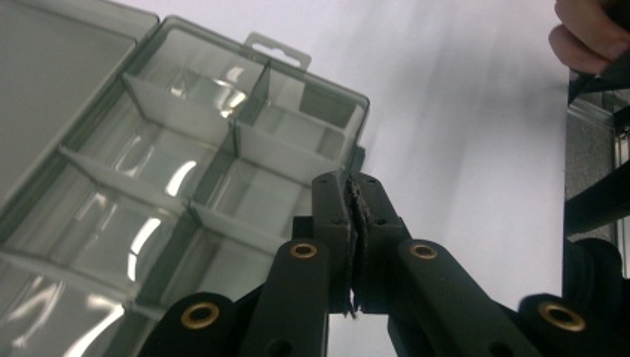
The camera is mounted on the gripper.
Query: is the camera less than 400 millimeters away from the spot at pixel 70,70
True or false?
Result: true
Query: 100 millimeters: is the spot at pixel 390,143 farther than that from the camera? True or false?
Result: true
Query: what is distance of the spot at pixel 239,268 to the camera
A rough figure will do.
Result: Approximately 183 millimeters.
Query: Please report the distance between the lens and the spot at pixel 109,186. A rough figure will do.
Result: Maybe 183 millimeters.
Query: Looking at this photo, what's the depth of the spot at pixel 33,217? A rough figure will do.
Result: 172 millimeters or so.
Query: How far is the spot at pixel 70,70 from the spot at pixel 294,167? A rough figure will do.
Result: ~158 millimeters
